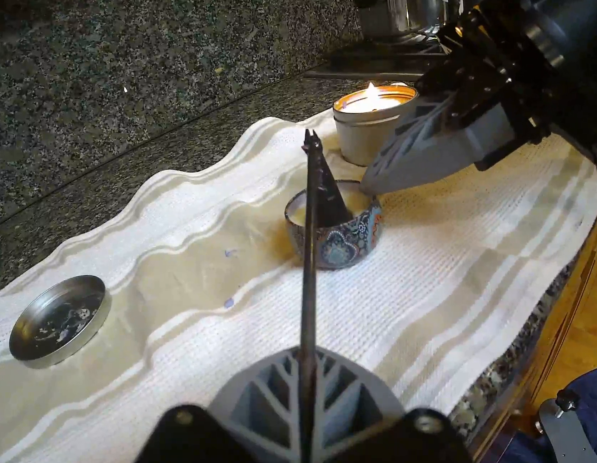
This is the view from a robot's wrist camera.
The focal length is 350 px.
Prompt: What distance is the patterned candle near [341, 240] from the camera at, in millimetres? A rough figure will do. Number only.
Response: 201

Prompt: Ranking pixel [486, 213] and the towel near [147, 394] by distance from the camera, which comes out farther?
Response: pixel [486, 213]

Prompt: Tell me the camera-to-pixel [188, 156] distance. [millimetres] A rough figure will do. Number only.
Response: 490

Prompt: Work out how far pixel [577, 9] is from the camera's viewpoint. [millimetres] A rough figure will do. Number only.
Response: 120

